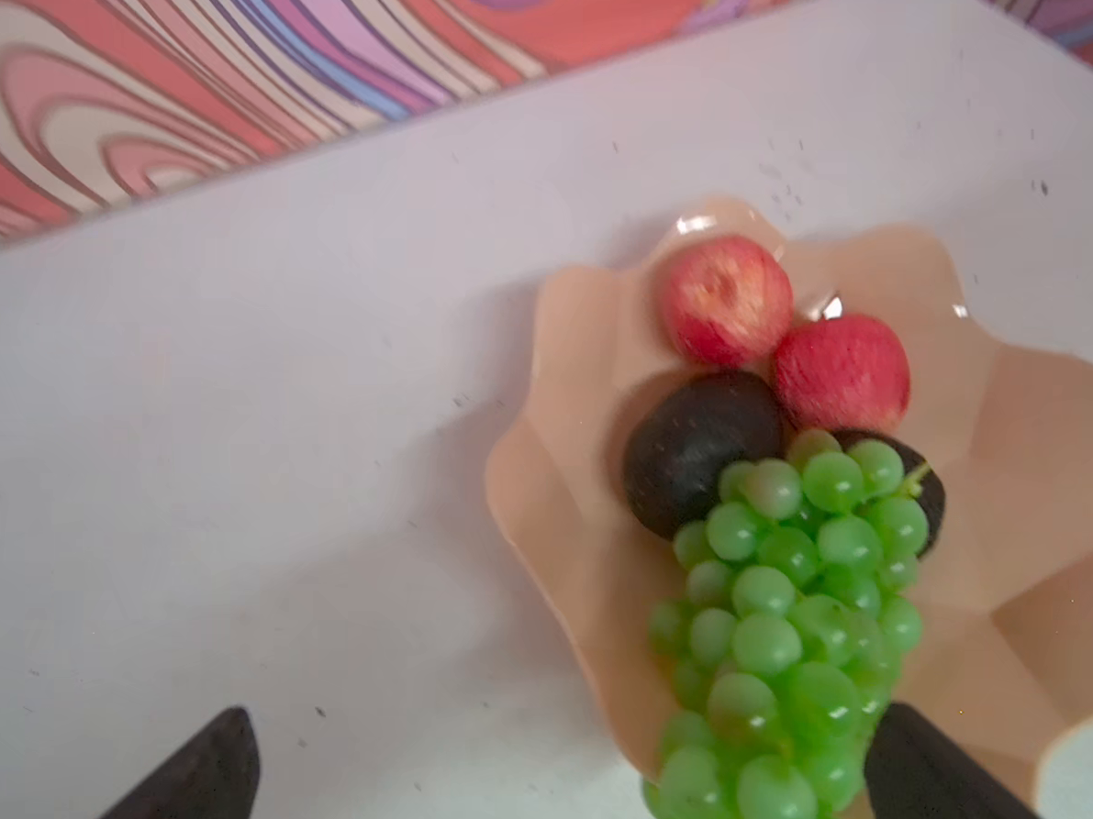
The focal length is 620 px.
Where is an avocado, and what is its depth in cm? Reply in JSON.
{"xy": [715, 424], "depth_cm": 24.6}
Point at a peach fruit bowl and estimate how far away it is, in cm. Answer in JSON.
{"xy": [1058, 634], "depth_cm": 22.3}
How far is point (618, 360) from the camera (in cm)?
30.0
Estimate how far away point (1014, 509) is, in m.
0.26
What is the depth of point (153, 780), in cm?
7.6
